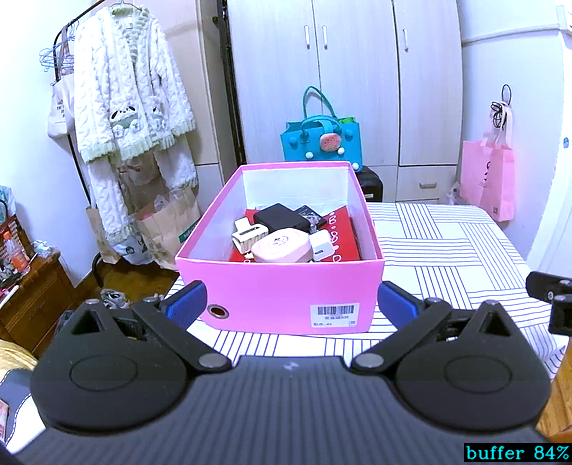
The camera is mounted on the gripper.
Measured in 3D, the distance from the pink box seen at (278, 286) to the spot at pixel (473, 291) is 28.5 centimeters.
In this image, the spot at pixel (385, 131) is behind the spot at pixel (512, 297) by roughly 82.7 centimeters.
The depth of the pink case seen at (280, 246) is 34.5 centimeters.
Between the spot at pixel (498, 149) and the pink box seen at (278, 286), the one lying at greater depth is the spot at pixel (498, 149).
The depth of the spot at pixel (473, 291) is 30.8 centimeters.
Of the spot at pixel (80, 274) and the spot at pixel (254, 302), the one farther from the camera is the spot at pixel (80, 274).
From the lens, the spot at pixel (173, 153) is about 118.6 centimeters away.
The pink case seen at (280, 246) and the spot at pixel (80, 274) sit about 152.2 centimeters from each other.
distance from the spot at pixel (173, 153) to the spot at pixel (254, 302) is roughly 113.9 centimeters
